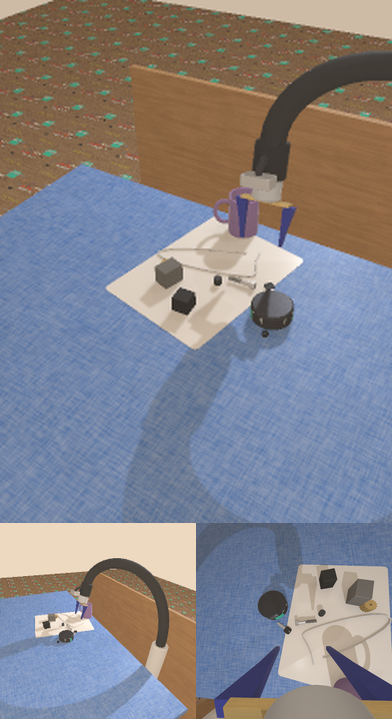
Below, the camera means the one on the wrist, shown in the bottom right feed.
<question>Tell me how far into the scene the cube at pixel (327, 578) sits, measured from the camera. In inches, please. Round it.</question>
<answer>Approx. 8 in.</answer>
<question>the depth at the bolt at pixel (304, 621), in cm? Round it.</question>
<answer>Approx. 21 cm.</answer>
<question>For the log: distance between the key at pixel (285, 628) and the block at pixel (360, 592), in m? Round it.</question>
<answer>Approx. 0.21 m.</answer>
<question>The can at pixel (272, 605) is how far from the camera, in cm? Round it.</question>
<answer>Approx. 21 cm.</answer>
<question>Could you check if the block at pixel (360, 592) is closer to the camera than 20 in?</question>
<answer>Yes.</answer>
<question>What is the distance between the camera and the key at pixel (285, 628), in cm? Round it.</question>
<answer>Approx. 22 cm.</answer>
